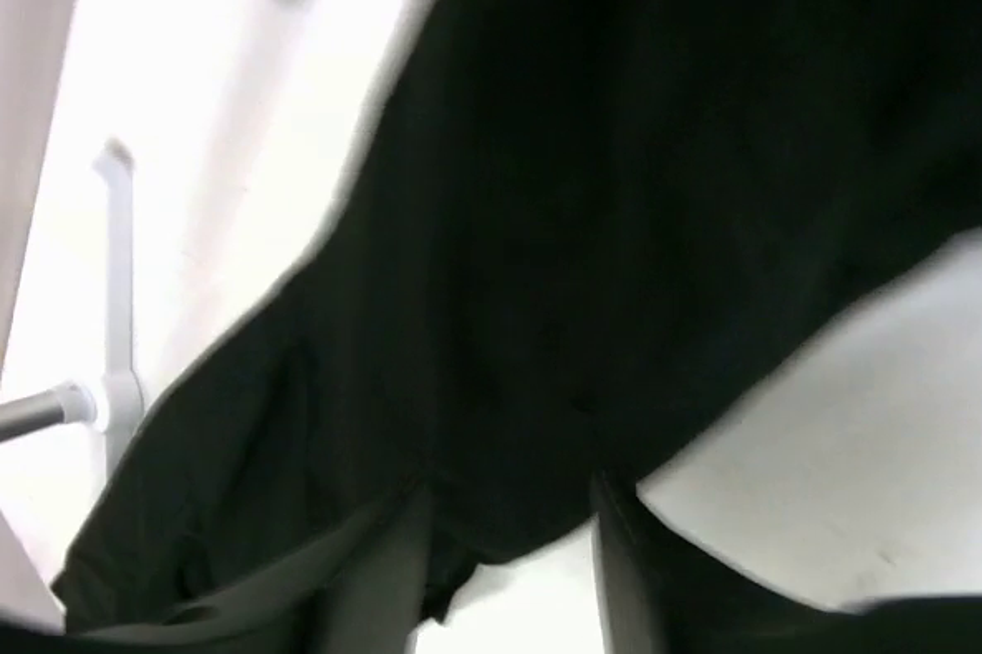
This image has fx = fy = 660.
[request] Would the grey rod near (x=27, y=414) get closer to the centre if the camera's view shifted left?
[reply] yes
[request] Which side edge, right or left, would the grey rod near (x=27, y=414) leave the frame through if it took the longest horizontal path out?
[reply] right
